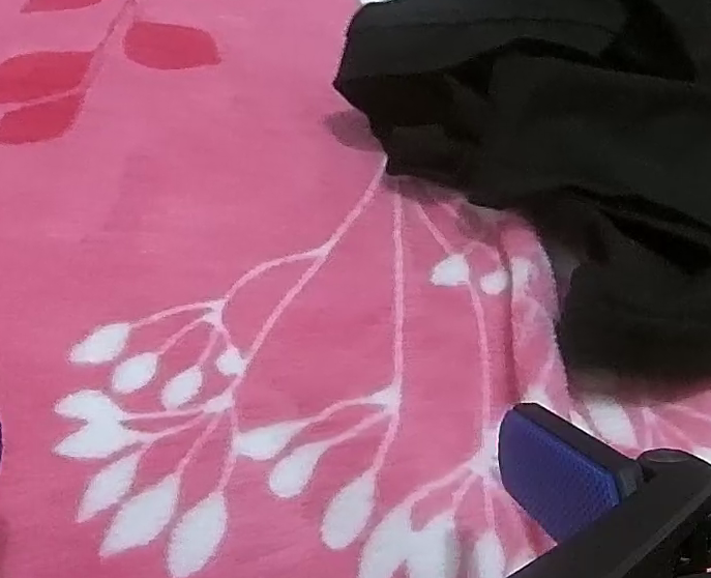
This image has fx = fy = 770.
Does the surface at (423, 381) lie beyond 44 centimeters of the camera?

No

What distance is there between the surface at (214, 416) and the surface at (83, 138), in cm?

Looks like 13.6 centimeters.

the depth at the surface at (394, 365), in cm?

That's 21.1 centimeters.

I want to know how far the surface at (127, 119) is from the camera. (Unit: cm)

It's 28.4 centimeters away.

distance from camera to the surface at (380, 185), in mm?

Its depth is about 273 millimeters.

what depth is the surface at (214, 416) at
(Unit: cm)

Roughly 19.0 centimeters from the viewpoint.

